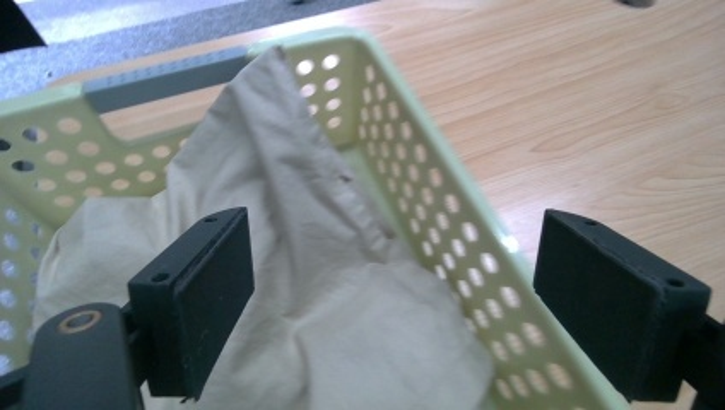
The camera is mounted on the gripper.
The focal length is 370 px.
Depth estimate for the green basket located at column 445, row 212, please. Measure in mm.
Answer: It's about 172 mm away.
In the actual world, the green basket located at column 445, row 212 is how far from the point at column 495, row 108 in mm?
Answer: Roughly 158 mm in a straight line.
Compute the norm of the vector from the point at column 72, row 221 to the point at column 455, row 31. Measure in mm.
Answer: approx 326 mm
